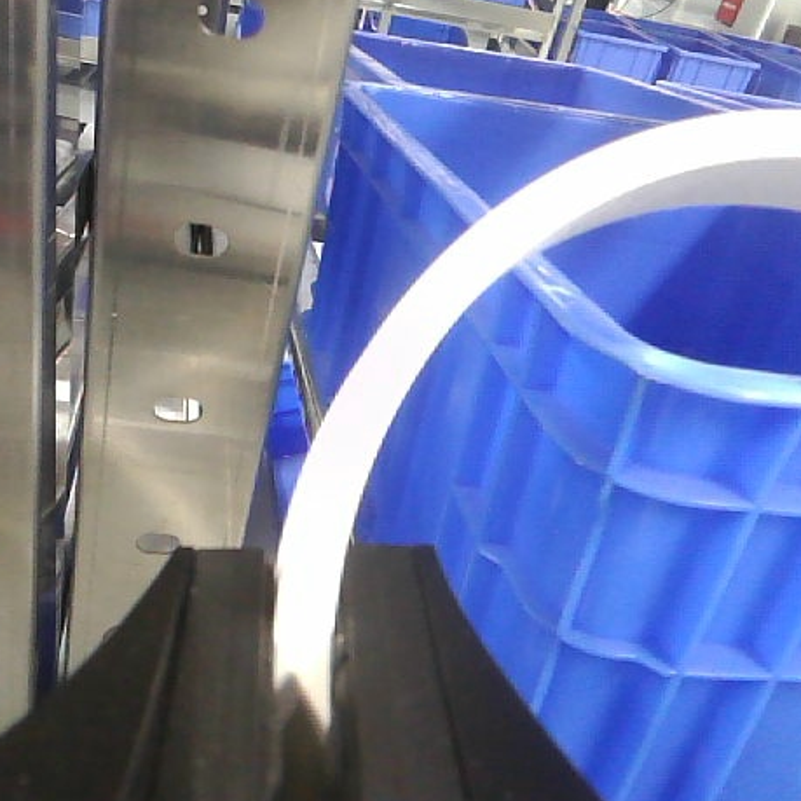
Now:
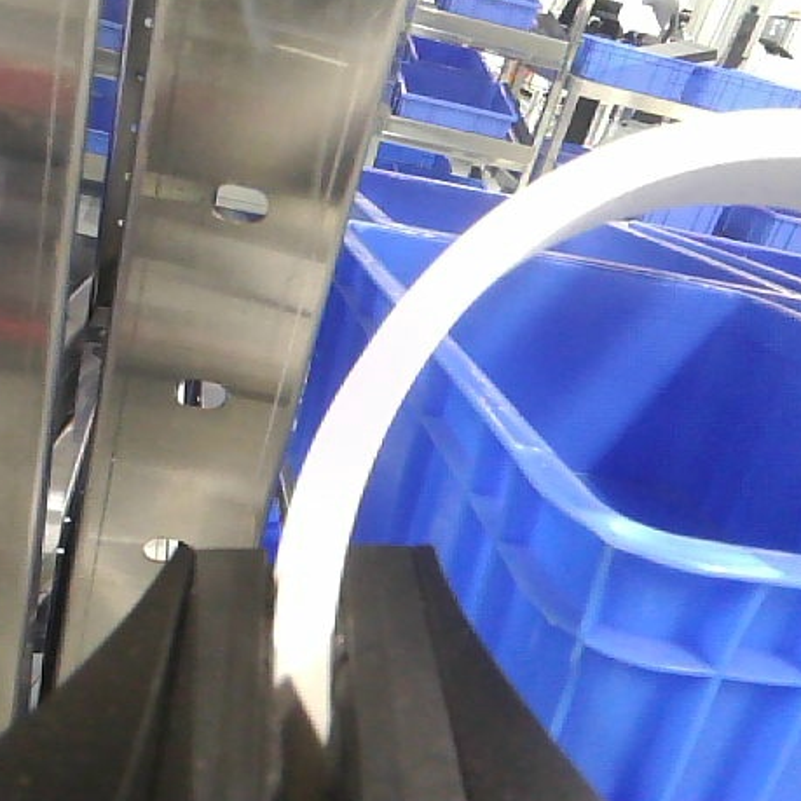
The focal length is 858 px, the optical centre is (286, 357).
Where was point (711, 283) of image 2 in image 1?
hidden
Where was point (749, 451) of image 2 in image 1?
[781, 307]
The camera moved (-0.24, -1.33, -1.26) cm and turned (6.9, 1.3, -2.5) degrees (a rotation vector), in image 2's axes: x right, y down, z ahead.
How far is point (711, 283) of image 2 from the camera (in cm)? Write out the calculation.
In image 1: hidden, so can't triangulate
Estimated depth ≈ 59.1 cm
